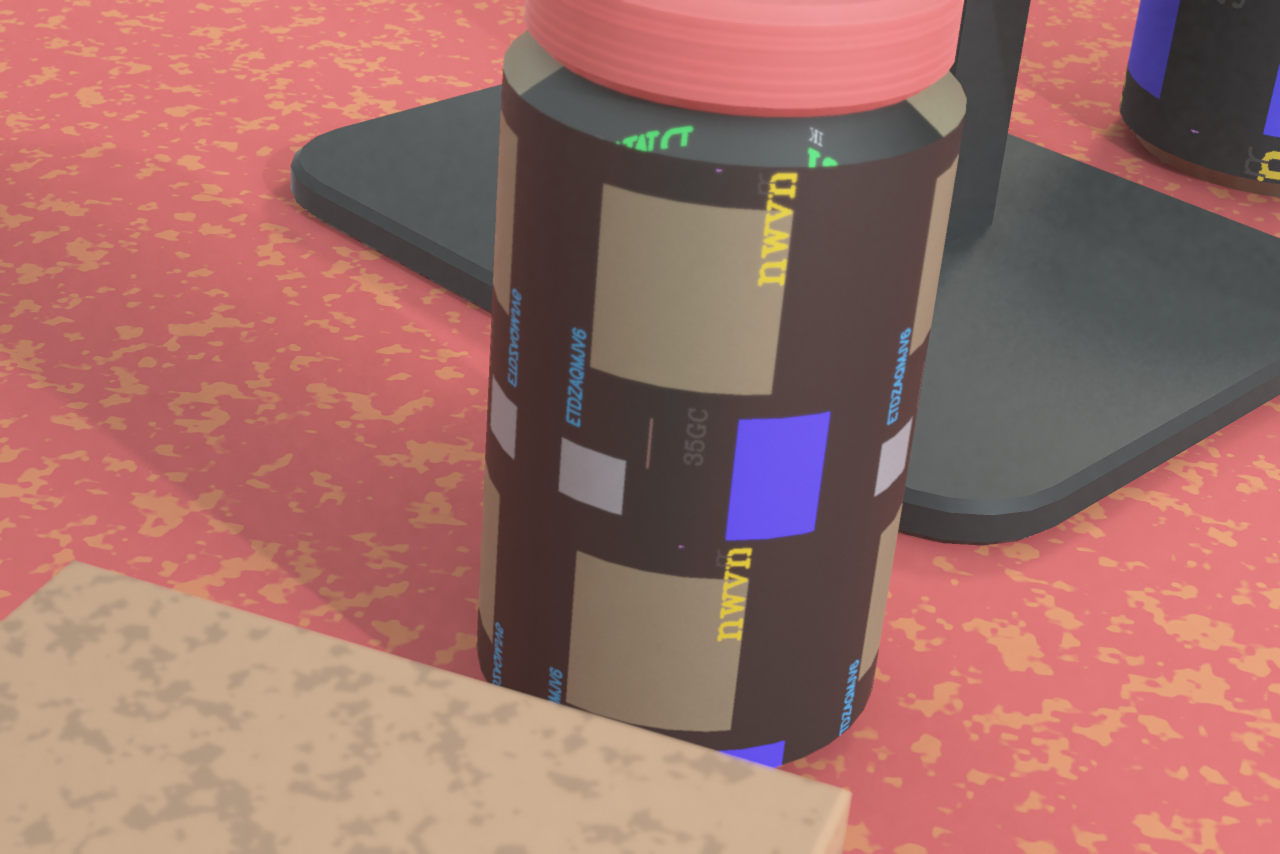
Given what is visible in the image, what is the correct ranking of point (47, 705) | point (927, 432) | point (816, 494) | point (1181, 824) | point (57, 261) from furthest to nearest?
point (57, 261)
point (927, 432)
point (1181, 824)
point (816, 494)
point (47, 705)

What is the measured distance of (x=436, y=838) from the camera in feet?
0.612

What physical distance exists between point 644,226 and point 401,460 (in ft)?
0.461

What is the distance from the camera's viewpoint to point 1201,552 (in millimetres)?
398

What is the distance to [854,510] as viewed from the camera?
305 mm

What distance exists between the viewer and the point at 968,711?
1.143 ft

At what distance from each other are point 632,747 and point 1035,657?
0.178m

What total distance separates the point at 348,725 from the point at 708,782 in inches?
1.36

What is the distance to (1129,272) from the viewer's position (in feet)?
1.582

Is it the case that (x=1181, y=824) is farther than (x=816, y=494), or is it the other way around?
(x=1181, y=824)

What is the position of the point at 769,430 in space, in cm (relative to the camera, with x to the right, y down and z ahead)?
(1.8, 0.0, 29.0)

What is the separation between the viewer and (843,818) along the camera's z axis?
0.645 ft

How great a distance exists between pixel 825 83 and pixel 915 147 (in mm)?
18

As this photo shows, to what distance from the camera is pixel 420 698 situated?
0.669 ft

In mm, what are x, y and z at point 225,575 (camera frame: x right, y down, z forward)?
(-72, 26, 366)

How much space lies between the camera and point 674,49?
266mm

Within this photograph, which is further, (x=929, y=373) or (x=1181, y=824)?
(x=929, y=373)

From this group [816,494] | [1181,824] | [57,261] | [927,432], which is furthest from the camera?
[57,261]

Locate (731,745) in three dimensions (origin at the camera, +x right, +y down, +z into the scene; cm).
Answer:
(1.4, 4.8, 31.7)

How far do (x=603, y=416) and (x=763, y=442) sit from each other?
23 millimetres

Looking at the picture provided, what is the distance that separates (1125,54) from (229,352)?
1.085ft

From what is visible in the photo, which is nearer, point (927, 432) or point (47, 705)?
point (47, 705)

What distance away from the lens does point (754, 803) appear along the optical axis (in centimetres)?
19.4
